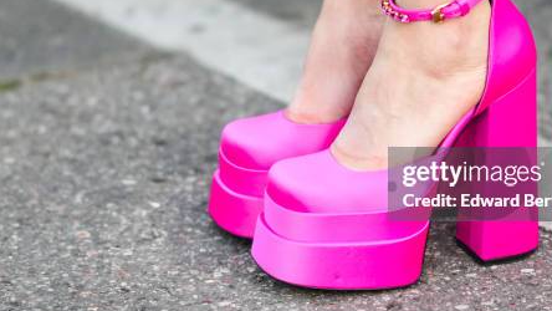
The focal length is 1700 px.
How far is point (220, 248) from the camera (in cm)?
141.5
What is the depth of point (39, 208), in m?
1.490
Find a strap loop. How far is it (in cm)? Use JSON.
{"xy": [438, 10], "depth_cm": 129.7}
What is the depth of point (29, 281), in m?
1.364
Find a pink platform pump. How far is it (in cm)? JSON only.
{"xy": [356, 204], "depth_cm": 130.1}
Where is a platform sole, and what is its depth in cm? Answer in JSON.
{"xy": [340, 260], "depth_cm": 130.4}
